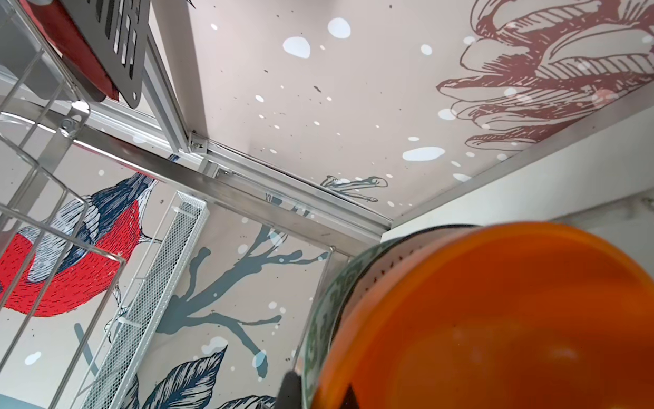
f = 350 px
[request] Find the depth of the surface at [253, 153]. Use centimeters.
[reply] 66.7 centimeters
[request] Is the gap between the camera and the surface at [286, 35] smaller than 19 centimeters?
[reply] no
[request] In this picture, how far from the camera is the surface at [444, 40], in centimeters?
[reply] 29.8 centimeters
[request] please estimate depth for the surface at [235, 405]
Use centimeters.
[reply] 62.1 centimeters
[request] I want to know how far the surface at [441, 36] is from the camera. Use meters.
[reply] 0.296 meters
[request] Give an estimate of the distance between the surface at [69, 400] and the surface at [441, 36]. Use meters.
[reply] 0.723 meters
